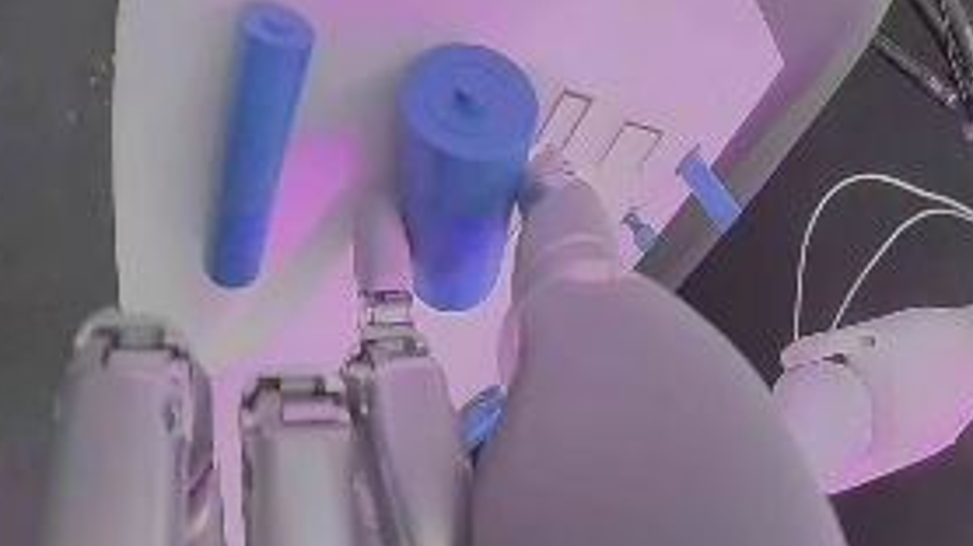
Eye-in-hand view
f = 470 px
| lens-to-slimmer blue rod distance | 0.076 m. |
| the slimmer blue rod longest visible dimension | 0.048 m. |
